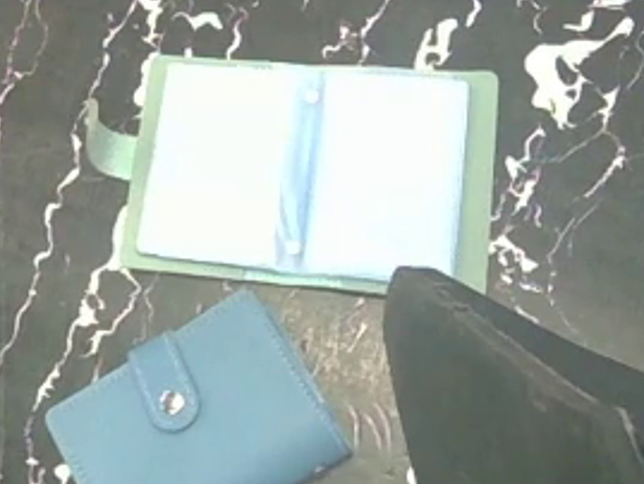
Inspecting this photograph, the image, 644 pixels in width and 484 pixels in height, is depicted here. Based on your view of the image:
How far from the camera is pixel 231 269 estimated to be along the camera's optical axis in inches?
18.33

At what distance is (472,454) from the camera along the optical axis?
4.76 inches

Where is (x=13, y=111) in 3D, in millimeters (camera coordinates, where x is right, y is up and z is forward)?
(-153, 64, 495)

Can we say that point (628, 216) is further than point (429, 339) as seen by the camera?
Yes

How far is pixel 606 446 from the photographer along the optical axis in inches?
3.60

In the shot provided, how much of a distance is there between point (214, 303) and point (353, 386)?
6.9 centimetres

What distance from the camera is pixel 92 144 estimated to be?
48.7cm

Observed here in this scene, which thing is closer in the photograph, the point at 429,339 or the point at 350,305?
the point at 429,339

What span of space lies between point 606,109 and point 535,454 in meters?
0.391

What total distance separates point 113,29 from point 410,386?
395 mm

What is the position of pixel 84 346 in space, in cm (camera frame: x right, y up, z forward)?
(-10.8, -4.7, 46.6)

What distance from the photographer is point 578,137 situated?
473 millimetres

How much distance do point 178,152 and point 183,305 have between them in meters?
0.071

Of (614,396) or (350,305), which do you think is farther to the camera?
(350,305)

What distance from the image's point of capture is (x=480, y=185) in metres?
0.464

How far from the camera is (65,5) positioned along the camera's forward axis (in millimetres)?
508

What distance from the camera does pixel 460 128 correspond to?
0.470m

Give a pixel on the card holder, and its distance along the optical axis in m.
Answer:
(199, 425), 0.432 m
